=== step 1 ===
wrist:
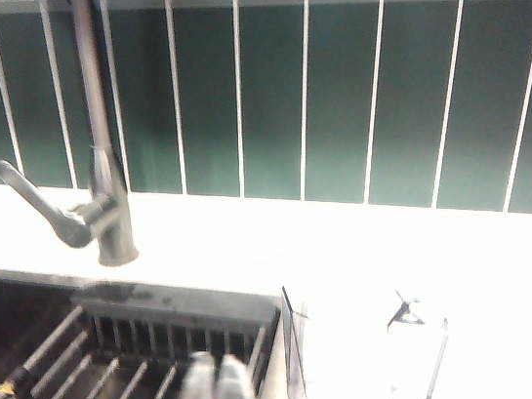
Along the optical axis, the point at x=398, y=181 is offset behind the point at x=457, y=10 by 7cm.
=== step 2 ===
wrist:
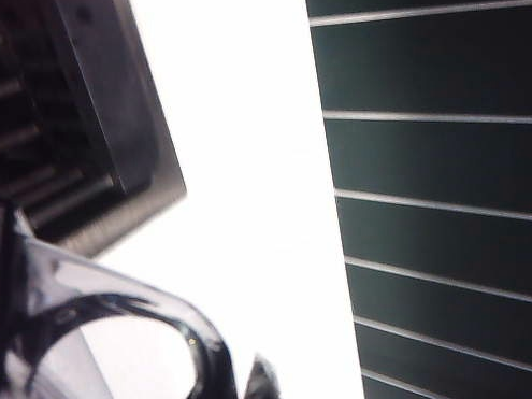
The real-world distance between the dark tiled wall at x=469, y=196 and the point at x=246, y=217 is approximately 19cm.
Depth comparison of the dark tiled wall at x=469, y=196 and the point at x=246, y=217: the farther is the point at x=246, y=217.
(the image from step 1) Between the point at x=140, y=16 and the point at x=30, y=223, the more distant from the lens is the point at x=30, y=223.
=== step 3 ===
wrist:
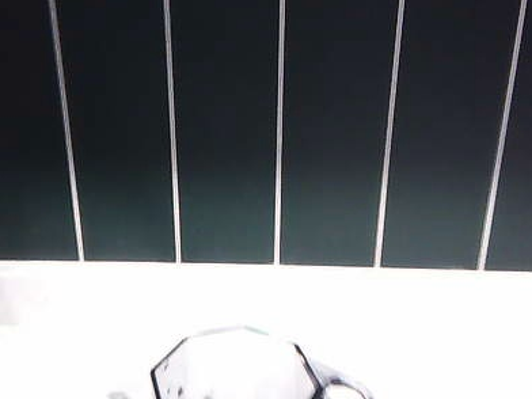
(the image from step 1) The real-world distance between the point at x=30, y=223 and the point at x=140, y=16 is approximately 32cm.
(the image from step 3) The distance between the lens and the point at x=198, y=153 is 44cm.
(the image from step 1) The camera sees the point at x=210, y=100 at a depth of 52cm.
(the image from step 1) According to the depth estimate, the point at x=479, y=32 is 45cm from the camera.
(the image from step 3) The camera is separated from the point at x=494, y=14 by 40cm.
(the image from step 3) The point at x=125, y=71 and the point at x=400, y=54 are 19cm apart.
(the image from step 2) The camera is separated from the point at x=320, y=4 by 36cm.
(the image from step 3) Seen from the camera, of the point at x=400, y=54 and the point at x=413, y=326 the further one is the point at x=413, y=326.
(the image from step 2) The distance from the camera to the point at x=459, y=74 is 33cm.
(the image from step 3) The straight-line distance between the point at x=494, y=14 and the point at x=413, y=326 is 23cm.
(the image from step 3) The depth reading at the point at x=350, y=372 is 46cm.
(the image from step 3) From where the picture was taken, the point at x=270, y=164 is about 45cm away.
